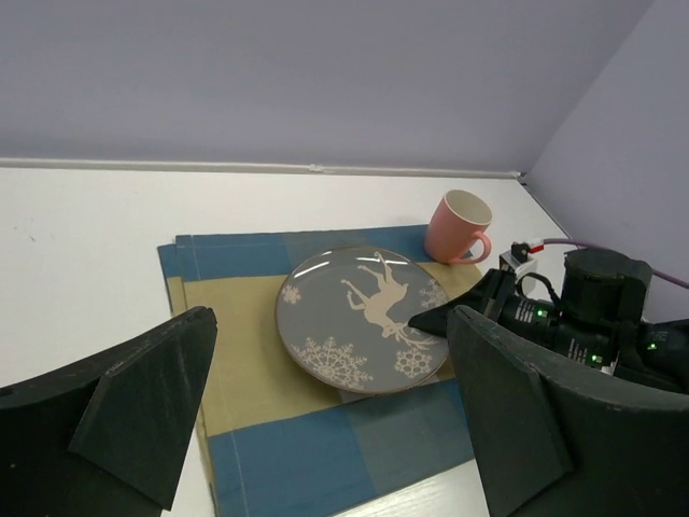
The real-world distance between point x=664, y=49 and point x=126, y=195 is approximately 933 millimetres.
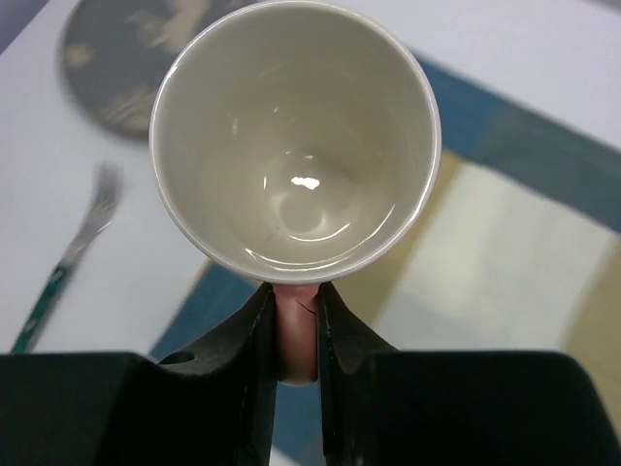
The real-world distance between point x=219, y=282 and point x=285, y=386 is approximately 103 millimetres.
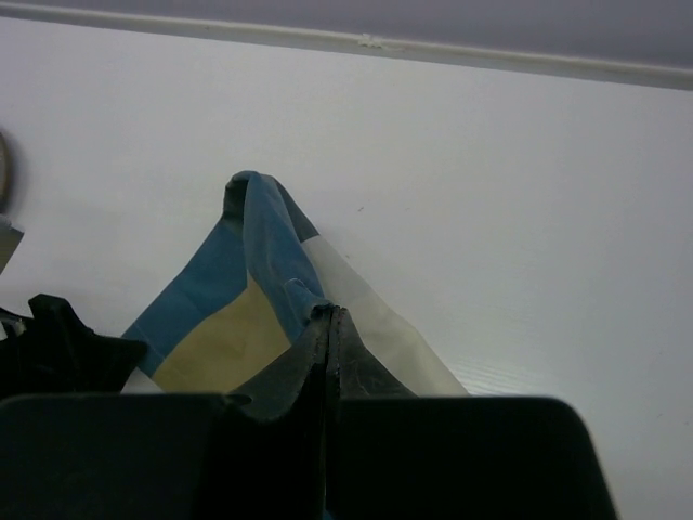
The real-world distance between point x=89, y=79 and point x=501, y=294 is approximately 529 millimetres.
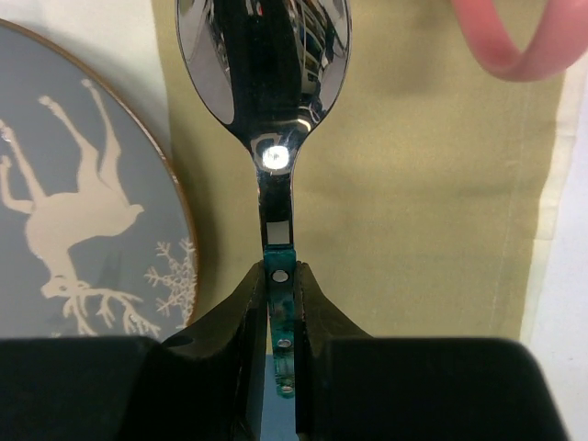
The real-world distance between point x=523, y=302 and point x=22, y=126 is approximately 268 millimetres.
